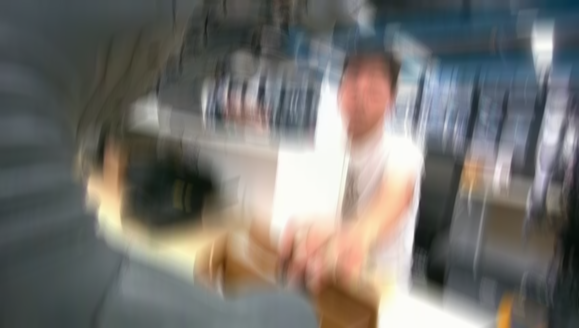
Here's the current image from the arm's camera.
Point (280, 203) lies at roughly 52 cm from the camera.
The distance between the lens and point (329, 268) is 29 cm.
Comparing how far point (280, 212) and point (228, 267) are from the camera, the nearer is point (228, 267).
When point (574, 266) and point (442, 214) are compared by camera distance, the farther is point (574, 266).
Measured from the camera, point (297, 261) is 32 cm away.
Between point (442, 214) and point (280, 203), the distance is 96 cm.
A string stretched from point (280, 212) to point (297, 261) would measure 21 cm.
